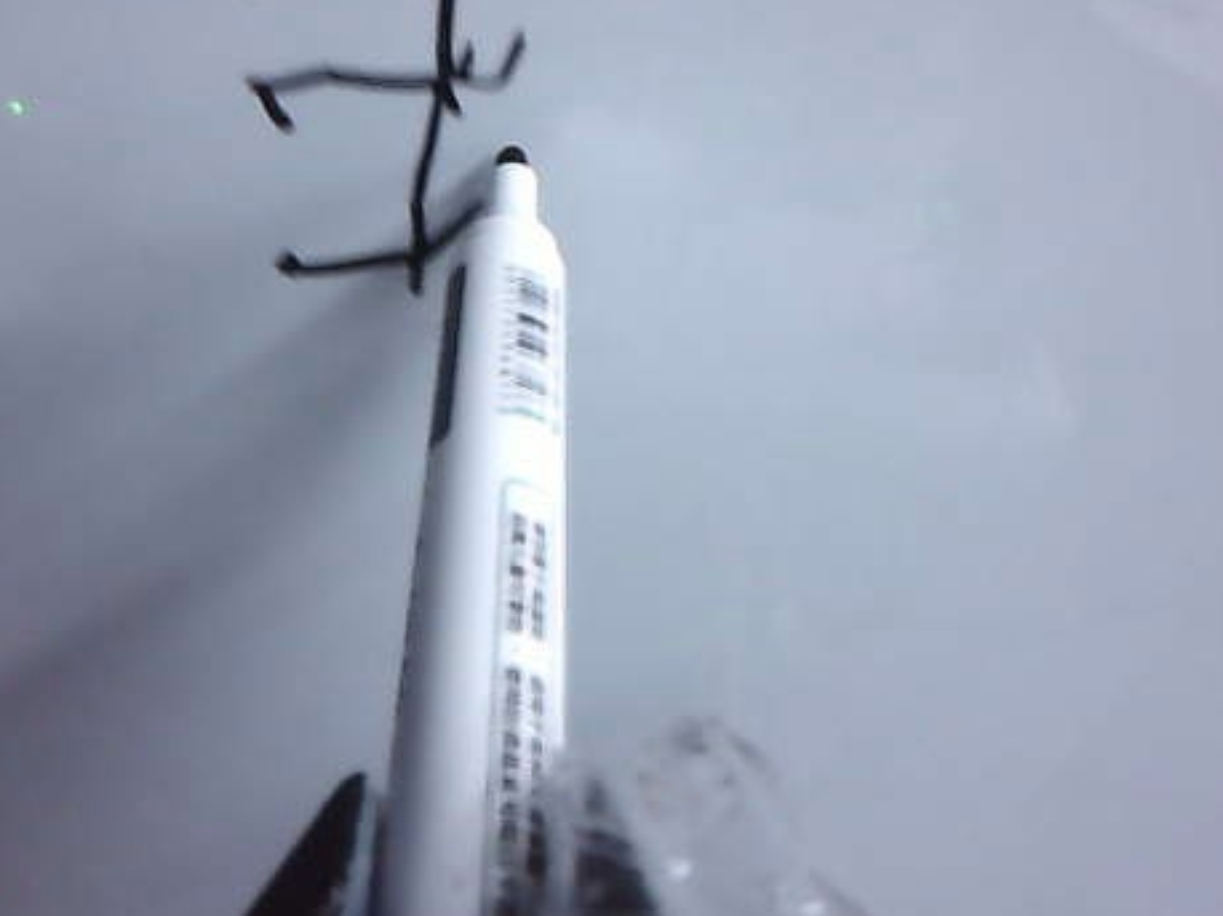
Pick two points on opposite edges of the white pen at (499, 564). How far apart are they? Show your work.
True span ~ 1.4 cm
Edges: (417, 555), (565, 573)
Span in pixels = sqrt((565 - 417)**2 + (573 - 555)**2) = 149 px
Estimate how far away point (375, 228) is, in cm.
18.4
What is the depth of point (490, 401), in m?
0.13
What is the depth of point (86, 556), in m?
0.21
